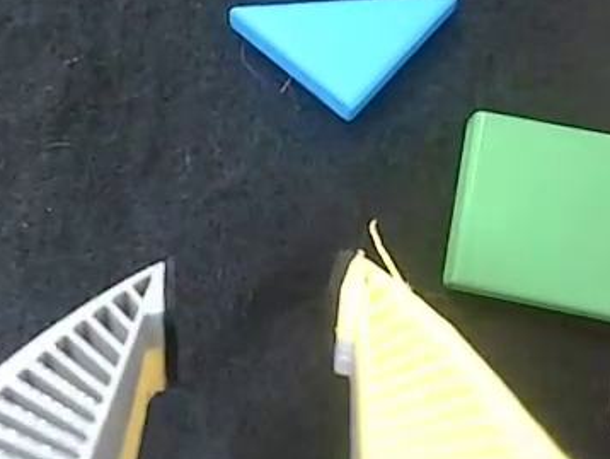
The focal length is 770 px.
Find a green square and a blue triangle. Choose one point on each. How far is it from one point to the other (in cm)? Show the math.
Green square: at (549, 214), depth ≈ 14.8 cm
Blue triangle: at (345, 43), depth ≈ 16.2 cm
Difference in the image plane ≈ 5.0 cm
Depth difference = 16.2 - 14.8 = 1.4 cm
Total distance = √(difference in the image plane² + depth difference²) = √(5.0² + 1.4²) = 5.2 cm
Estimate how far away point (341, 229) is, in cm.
16.0
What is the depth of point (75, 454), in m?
0.09
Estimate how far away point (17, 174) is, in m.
0.17
